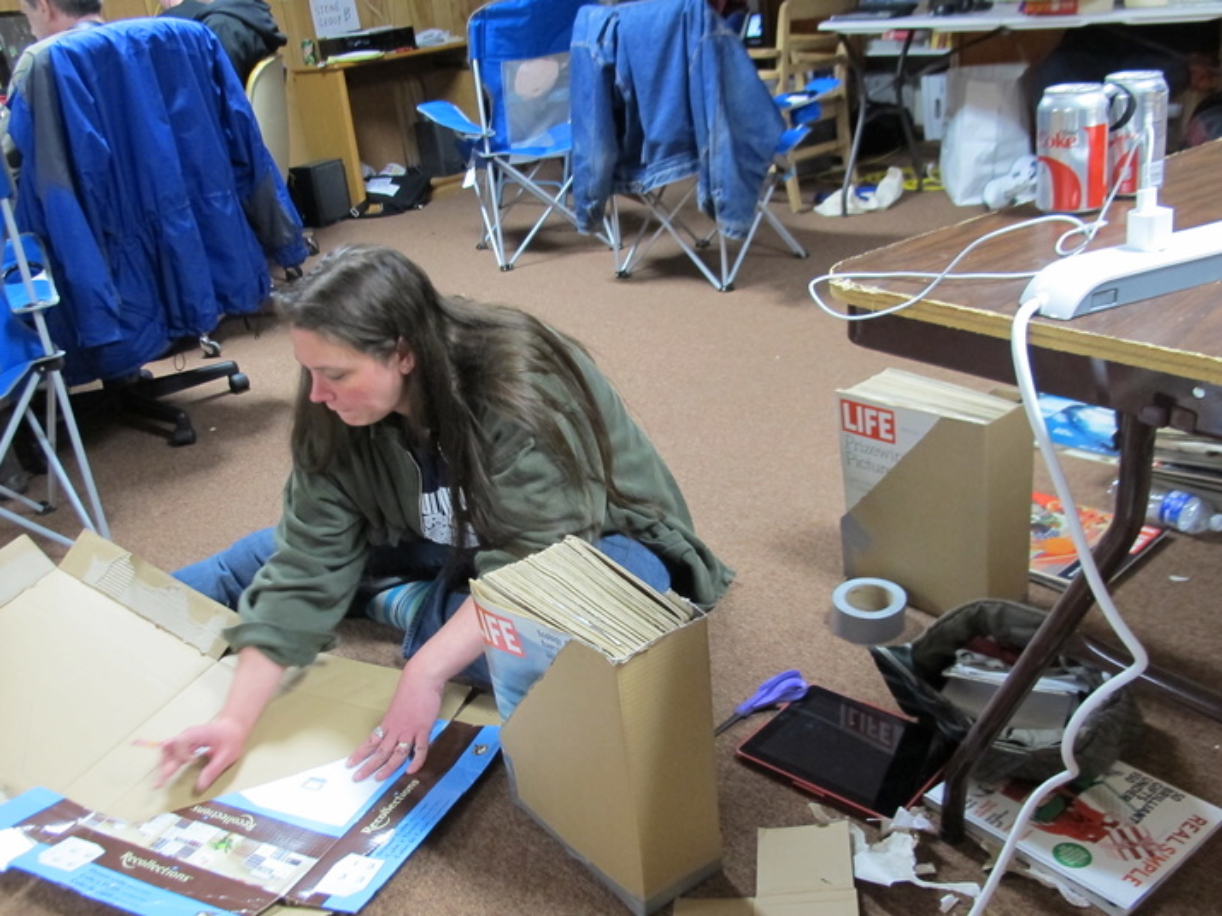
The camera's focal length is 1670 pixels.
Depth comparison between the surface at (57, 728) and the plastic shopping bag at (983, 129): which is farther? The plastic shopping bag at (983, 129)
what is distance of the box with life logo at (935, 489) to the camera
Measure in metres. 2.28 m
How far does the camera sit from the red book cover at (1062, 546), in metres? 2.45 m
I want to know how far the black plastic bag at (1010, 744) is from the camera. Measure in metres. 1.97 m
What's nearer the camera in this picture, the surface at (212, 532) or the assembled cardboard box at (617, 756)? The assembled cardboard box at (617, 756)
Tell me if the surface at (1210, 821) is nearer to the camera than 0.8 m. No
Work out how far the surface at (573, 527) is from the camera's viewpoint. Measure in metres. 2.08 m
